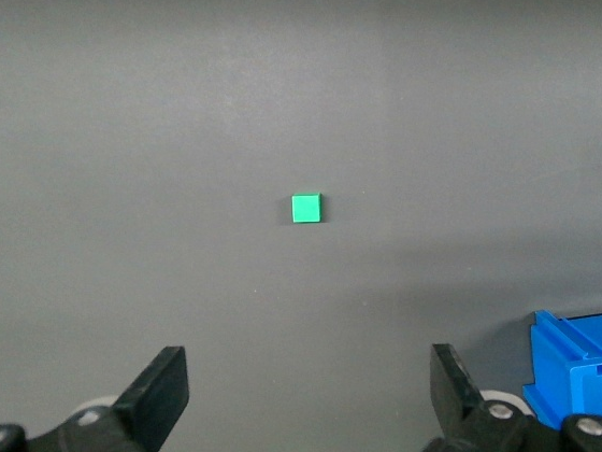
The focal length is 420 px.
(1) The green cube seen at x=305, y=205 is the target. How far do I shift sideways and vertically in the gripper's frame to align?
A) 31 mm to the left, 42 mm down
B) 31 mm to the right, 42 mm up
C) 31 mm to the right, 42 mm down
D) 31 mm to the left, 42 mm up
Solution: D
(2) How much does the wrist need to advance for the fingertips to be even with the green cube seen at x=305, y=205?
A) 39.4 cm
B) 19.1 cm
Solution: A
